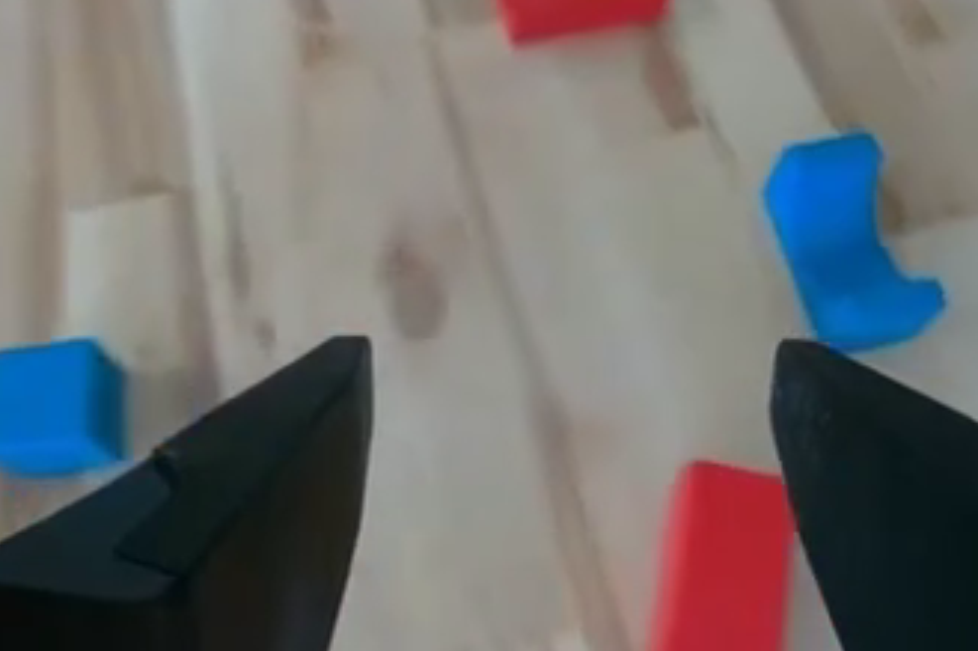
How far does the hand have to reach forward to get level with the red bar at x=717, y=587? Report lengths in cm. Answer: Approx. 10.1 centimeters.
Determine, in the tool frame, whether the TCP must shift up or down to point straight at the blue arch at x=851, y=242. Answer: To aim directly at the blue arch at x=851, y=242, the end effector must shift, in its own frame, down.
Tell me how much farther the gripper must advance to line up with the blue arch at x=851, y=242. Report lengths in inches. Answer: Looks like 7.4 inches.
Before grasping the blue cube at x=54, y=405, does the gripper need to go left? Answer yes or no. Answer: yes
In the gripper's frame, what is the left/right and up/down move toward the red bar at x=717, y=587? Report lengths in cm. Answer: The in-plane displacement from the gripper axis to the red bar at x=717, y=587 amounts to 4.4 centimeters to the right and 11.6 centimeters down.
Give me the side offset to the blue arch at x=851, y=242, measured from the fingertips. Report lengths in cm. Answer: 9.9 centimeters to the right, roughly.
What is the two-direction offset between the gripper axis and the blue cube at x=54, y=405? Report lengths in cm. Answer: You'd move 13.4 centimeters to the left and 8.2 centimeters down.
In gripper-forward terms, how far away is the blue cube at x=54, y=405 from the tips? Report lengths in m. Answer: 0.133 meters along the approach axis.
